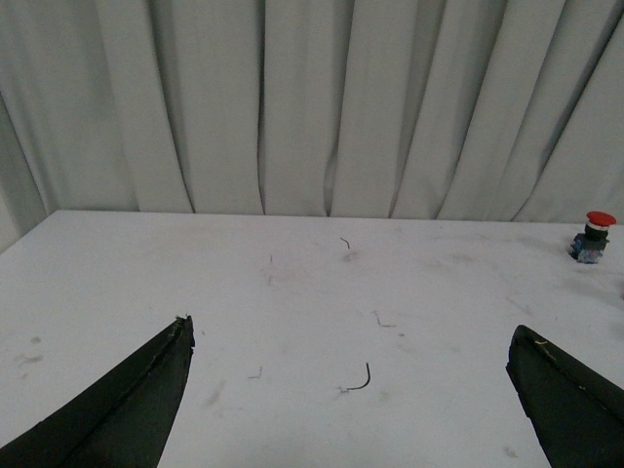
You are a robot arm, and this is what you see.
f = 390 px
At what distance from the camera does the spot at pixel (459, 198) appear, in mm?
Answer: roughly 672 mm
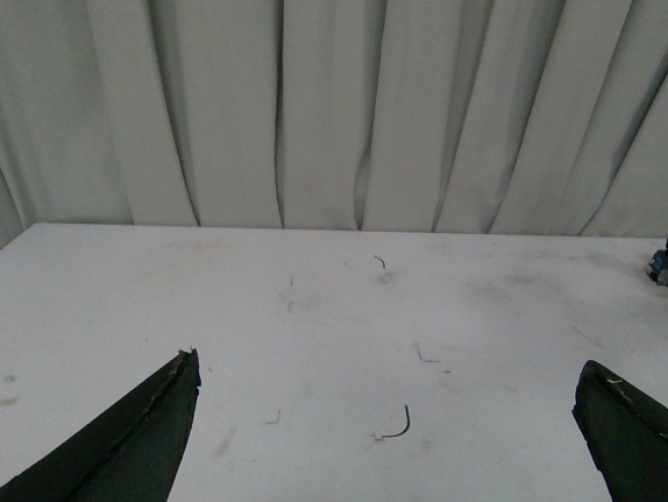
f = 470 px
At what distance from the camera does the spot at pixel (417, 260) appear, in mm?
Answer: roughly 633 mm
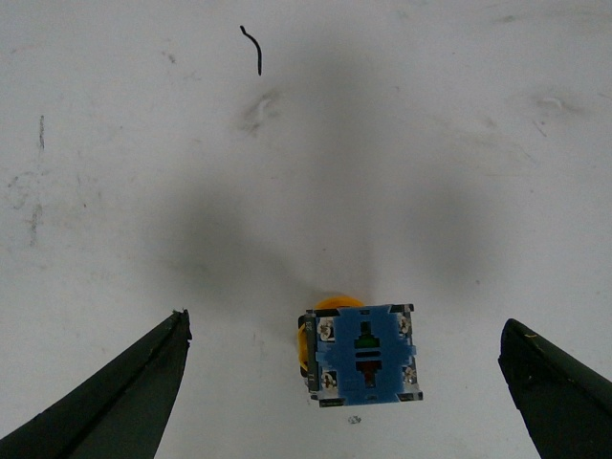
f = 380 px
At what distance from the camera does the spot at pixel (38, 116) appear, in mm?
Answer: roughly 208 mm
